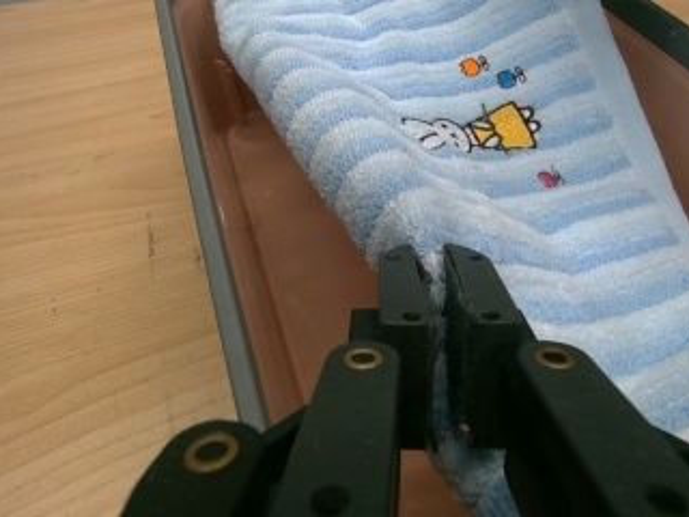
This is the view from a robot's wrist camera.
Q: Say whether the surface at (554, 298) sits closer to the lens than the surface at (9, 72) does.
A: yes
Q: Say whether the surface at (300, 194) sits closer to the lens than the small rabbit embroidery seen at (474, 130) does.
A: no
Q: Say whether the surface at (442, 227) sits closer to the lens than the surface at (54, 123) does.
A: yes
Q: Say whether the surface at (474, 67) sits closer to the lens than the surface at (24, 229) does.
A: yes
